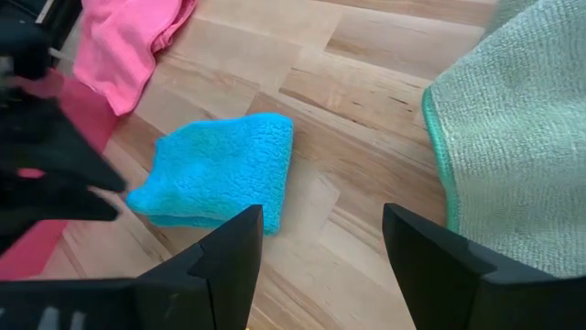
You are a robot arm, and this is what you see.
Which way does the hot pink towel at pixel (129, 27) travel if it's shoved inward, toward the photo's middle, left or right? Right
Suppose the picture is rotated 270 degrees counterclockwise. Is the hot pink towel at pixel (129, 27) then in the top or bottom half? Top
